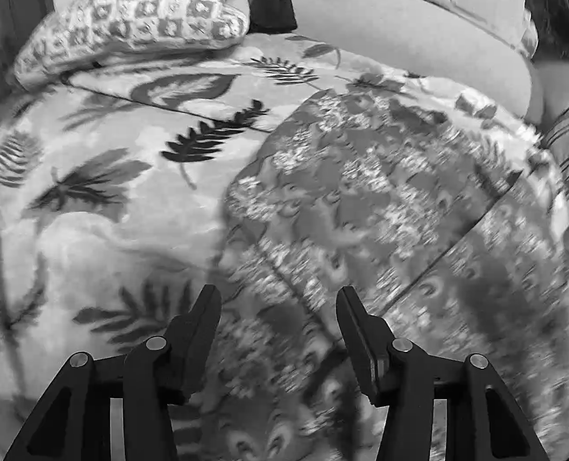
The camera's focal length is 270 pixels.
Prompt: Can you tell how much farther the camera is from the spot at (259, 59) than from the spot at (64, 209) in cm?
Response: Looks like 22.9 centimeters.

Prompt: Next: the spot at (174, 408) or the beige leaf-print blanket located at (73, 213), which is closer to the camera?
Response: The spot at (174, 408) is the nearer one.

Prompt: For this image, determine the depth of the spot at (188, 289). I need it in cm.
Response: Close to 18.9 centimeters.

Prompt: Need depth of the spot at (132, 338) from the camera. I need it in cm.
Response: 16.0 centimeters, roughly.

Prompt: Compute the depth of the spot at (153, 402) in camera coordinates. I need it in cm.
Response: Its depth is about 5.2 centimeters.

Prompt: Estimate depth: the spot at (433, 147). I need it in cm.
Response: Roughly 32.4 centimeters from the viewpoint.

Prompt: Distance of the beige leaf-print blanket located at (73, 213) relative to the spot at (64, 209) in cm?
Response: roughly 3.6 centimeters

